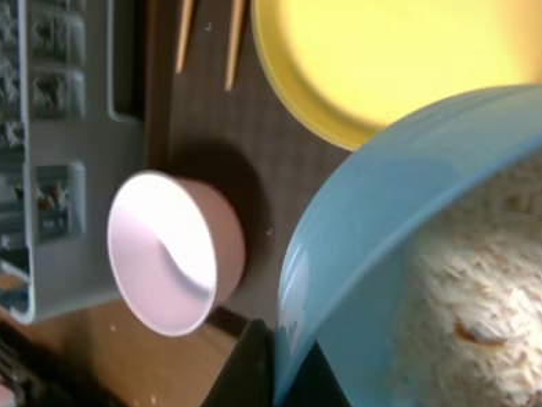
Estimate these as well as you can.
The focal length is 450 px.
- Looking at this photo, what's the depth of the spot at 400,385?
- approximately 14.2 centimetres
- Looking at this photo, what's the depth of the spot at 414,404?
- approximately 14.2 centimetres
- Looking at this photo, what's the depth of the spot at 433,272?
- approximately 13.5 centimetres
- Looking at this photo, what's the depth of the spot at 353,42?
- approximately 26.2 centimetres
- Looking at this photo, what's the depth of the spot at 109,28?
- approximately 34.6 centimetres
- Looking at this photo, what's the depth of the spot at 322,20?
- approximately 27.1 centimetres
